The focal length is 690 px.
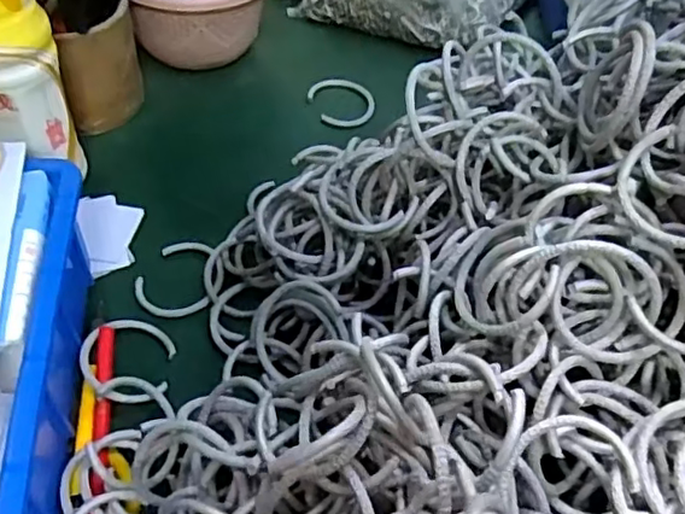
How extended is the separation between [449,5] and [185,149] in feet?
0.96

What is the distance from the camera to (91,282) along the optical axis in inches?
18.17

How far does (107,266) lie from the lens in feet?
1.58

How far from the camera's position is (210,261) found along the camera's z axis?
0.48 meters

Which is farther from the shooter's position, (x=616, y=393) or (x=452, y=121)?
(x=452, y=121)

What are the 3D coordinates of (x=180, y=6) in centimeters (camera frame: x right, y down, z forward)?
(-13.3, -20.5, 57.0)

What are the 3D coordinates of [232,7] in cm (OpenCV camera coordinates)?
(-9.4, -21.2, 59.1)

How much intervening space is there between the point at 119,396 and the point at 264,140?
0.26m

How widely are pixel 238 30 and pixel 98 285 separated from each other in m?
0.28

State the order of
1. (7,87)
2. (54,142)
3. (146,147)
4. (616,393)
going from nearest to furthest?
(616,393)
(7,87)
(54,142)
(146,147)

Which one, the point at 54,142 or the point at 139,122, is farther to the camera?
the point at 139,122

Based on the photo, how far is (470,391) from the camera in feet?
0.99

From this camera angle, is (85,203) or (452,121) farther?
(85,203)

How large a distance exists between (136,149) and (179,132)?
3.8 centimetres

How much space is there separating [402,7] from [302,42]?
10.4cm

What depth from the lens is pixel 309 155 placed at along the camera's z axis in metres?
0.48

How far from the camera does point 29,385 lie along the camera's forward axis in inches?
12.67

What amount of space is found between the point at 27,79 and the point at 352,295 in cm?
25.2

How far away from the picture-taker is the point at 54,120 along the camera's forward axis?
47.8 cm

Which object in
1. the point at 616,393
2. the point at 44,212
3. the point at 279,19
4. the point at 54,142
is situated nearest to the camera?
the point at 616,393

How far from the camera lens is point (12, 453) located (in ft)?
0.98

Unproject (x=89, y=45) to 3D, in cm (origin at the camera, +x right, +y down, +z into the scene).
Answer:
(-18.8, -15.8, 51.7)

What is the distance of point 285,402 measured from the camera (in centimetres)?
33.6
